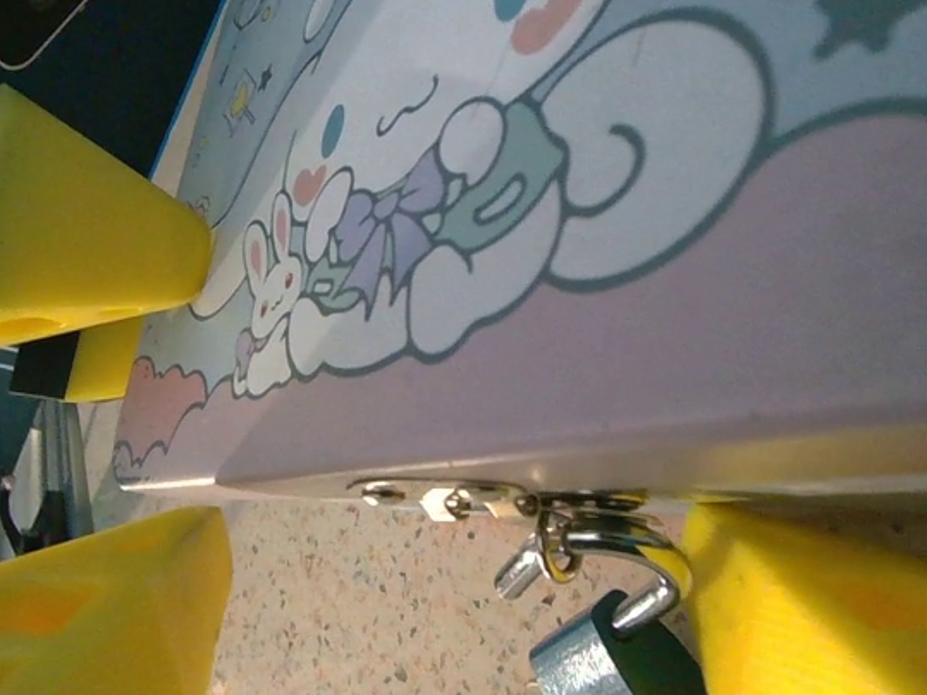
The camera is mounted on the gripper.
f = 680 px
Find a padlock and give the pixel. <609, 656>
